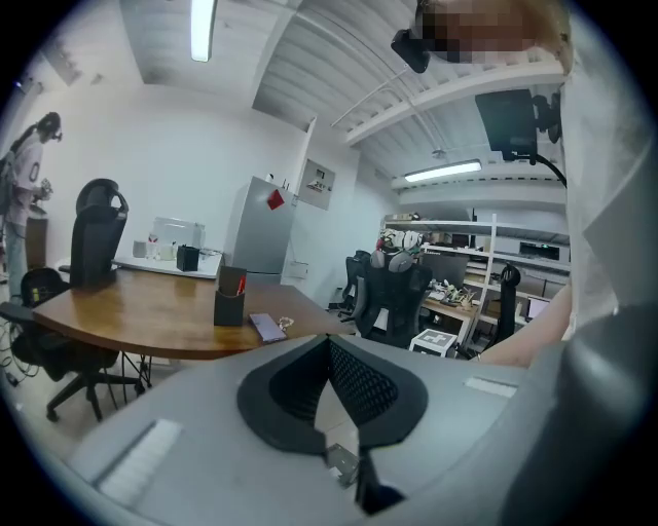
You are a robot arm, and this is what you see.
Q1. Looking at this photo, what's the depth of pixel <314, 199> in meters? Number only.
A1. 2.00

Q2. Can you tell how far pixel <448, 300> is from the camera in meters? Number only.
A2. 1.48

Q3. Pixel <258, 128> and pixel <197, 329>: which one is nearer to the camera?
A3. pixel <197, 329>

